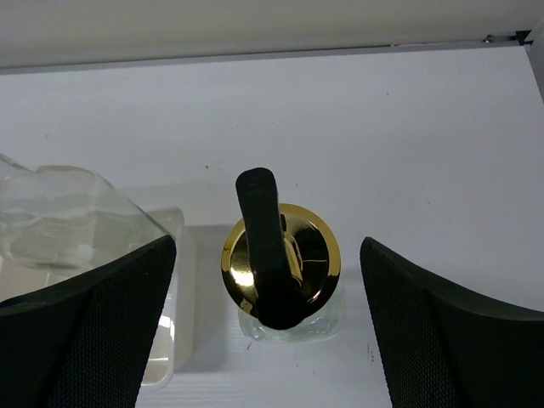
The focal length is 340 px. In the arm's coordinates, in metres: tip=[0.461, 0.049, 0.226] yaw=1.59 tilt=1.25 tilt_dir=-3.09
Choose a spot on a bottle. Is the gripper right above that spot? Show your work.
Bottle: at (280, 258)
Spot straight below the gripper: (266, 244)
Error right in the image ≈ 0.014 m
Error up in the image ≈ -0.024 m
Image right, in the arm's axes = (cos(yaw), sin(yaw)) = (cos(1.59), sin(1.59)) = (-0.019, 1.000)
Image up, in the arm's axes = (-sin(yaw), cos(yaw)) = (-1.000, -0.019)
Move = error right × image right + error up × image up = 0.014 × (-0.019, 1.000) + (-0.024) × (-1.000, -0.019) = (0.024, 0.014) m
Target = tip + move = (0.461, 0.049) + (0.024, 0.014) = (0.485, 0.063) m
Length of the move = √(0.024² + 0.014²) = 0.028 m
Lined up (within 0.02 m)? 0.028 ≥ 0.02, so no
